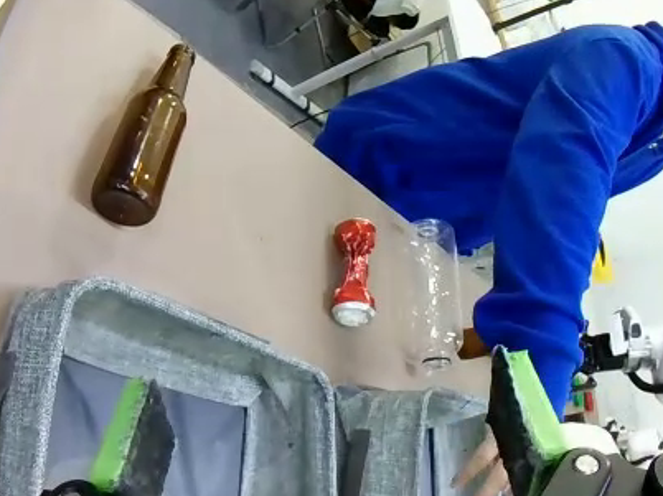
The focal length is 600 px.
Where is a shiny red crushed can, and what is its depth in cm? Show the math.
Position in the image: (355, 234)
Edges: (353, 219), (353, 325)
Apparent size = 325 - 219 = 106 px
Actual size: about 12.9 cm
Depth = focal length * actual size / apparent size = 600 * 12.9 / 106 = 73.0 cm
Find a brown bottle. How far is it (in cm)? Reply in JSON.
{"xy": [131, 180], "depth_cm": 44.0}
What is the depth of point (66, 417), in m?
0.380
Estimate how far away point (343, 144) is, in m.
1.066
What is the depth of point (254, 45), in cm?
262.5
